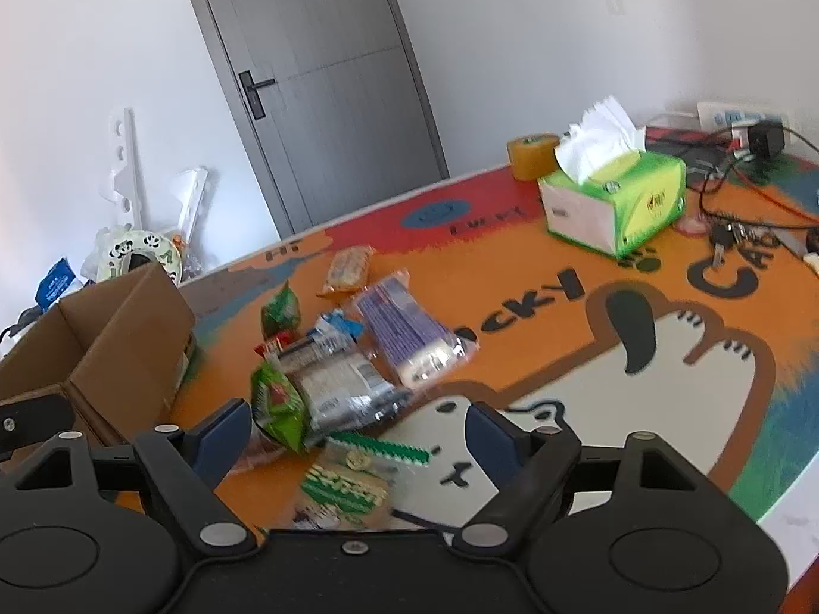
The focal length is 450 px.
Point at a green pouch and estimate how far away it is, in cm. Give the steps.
Location: (277, 405)
Edge pixels: (251, 384), (306, 432)
Apparent span = √((306 − 251)² + (432 − 384)²) = 73 px
Physical span ≈ 4.5 cm
Distance = focal length × physical span / apparent span = 450 × 4.5 / 73 = 27.7 cm
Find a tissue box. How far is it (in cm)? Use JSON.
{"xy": [617, 205], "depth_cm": 31.1}
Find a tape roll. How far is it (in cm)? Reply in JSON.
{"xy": [530, 155], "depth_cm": 55.6}
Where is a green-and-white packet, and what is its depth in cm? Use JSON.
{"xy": [342, 488], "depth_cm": 21.1}
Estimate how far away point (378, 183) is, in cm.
208.4
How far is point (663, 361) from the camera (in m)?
0.23
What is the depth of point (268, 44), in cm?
170.4
